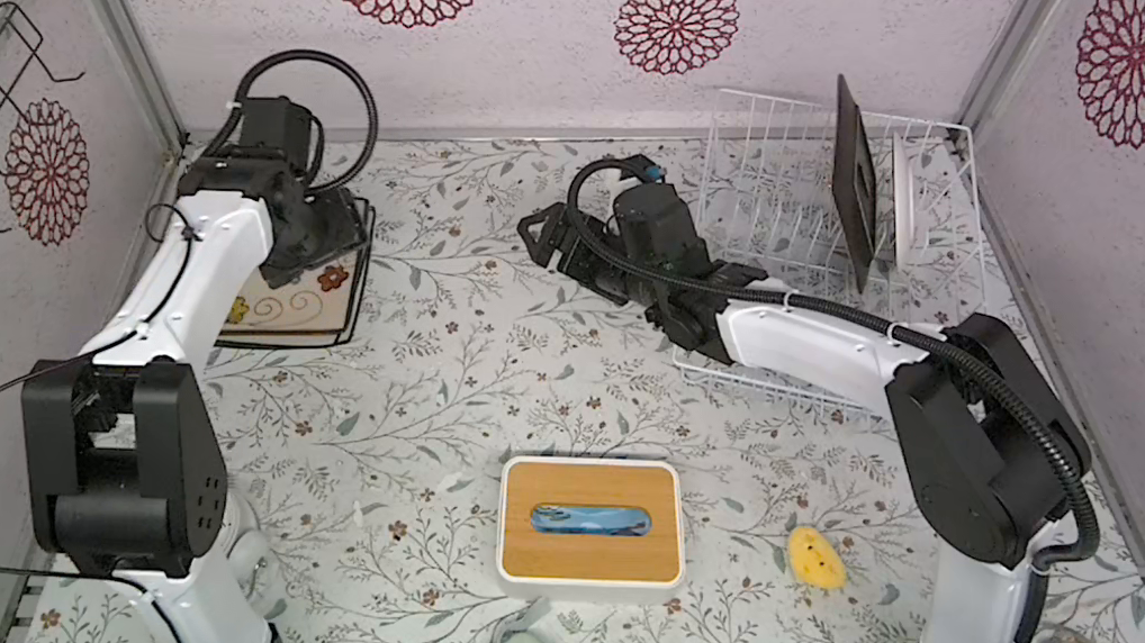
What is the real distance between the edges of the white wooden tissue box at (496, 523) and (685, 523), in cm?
18.5
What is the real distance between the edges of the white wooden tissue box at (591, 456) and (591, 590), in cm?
12.6
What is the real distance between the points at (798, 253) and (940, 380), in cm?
59.5
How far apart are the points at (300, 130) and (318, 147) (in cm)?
3.3
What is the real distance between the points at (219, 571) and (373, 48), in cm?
74.5
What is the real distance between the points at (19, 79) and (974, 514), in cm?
90.5
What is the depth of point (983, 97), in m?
1.210
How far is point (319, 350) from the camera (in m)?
1.003
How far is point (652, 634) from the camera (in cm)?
81.3
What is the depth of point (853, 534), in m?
0.871
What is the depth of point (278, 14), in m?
1.114
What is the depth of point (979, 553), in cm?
51.9
